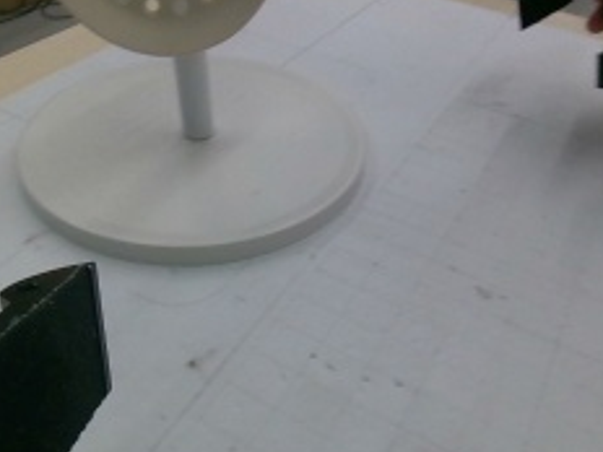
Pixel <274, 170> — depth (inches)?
Maybe 13.2 inches.
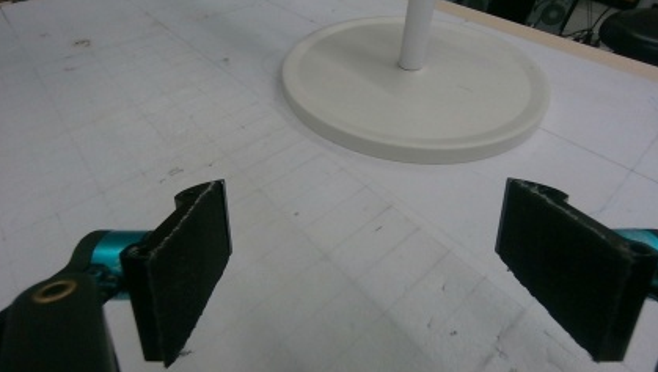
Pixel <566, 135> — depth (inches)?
Maybe 9.1 inches.
